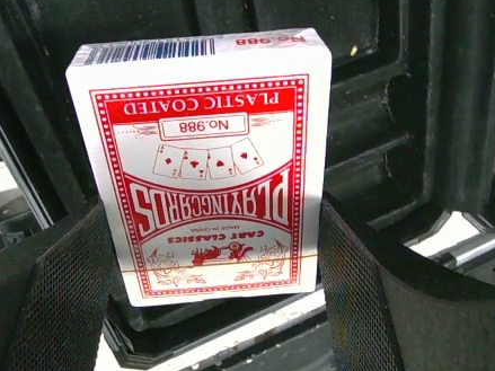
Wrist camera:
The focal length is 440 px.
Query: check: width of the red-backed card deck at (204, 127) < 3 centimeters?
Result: no
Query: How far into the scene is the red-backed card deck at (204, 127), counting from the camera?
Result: 11.6 centimeters
